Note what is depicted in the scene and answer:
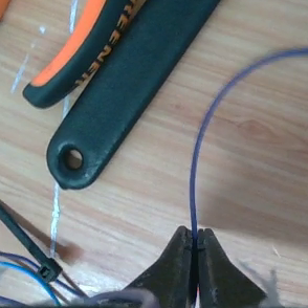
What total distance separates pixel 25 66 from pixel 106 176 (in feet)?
0.184

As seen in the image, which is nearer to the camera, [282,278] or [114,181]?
[282,278]

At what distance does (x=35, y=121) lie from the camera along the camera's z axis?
0.179m

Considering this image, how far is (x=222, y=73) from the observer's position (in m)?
0.147

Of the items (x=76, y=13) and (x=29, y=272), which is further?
(x=29, y=272)

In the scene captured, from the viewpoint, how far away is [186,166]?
0.157m

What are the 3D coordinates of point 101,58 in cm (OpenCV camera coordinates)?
(-1.9, -3.4, 15.2)

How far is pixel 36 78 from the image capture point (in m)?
0.158

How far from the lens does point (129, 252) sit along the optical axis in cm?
17.1

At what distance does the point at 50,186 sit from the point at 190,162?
0.209 feet

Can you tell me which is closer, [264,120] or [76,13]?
[264,120]

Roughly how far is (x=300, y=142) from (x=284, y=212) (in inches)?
1.04

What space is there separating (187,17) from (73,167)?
0.245 feet

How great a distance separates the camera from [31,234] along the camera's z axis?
0.614 ft

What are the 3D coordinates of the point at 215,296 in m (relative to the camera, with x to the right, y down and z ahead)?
(0.013, 0.030, 0.082)

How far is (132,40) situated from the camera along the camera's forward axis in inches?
5.83

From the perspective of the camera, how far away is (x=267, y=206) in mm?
147

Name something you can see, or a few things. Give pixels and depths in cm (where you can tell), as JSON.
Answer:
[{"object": "thin blue-purple wire", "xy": [193, 172]}, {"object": "black tool handle", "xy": [149, 50], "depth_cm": 14.7}]
